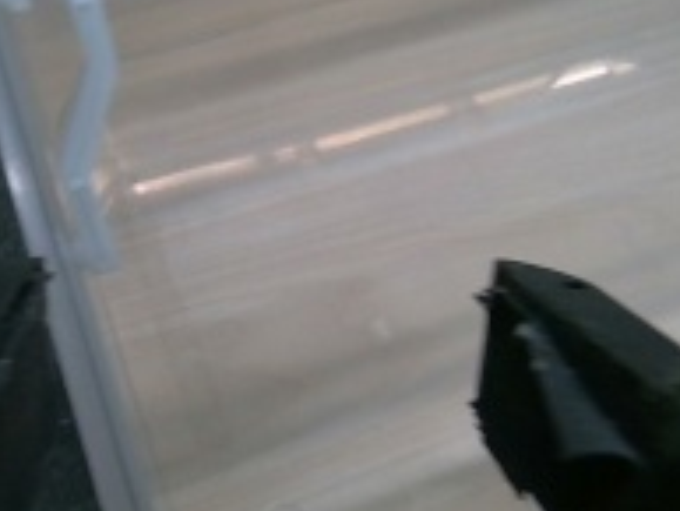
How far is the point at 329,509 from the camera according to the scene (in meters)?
0.206

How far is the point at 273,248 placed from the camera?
22.6cm

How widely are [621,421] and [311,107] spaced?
0.586 feet

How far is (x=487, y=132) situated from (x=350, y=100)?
4.4cm

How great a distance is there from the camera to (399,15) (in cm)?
26.0

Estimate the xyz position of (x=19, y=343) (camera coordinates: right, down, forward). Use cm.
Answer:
(-3.6, 1.0, 8.0)

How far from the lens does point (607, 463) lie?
0.259 ft

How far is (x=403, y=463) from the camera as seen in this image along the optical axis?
0.703ft

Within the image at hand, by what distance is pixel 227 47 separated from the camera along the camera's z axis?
24.5 centimetres

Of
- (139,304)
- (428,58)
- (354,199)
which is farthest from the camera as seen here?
(428,58)

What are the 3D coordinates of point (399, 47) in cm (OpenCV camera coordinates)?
(1.8, -6.7, 25.6)

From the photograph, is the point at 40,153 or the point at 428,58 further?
the point at 428,58

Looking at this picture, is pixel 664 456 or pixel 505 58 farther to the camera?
pixel 505 58

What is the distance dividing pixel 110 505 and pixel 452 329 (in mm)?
108

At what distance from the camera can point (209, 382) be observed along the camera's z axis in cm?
21.0

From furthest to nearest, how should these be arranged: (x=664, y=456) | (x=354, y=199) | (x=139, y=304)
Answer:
(x=354, y=199), (x=139, y=304), (x=664, y=456)

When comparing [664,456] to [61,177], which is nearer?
[664,456]

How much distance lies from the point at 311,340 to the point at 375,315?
20mm

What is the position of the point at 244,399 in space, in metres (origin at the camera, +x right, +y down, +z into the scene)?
(-0.027, 0.040, 0.211)

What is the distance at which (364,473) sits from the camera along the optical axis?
211mm

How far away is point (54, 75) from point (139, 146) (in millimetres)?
36

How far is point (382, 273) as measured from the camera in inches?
9.05

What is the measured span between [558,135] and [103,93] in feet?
0.469
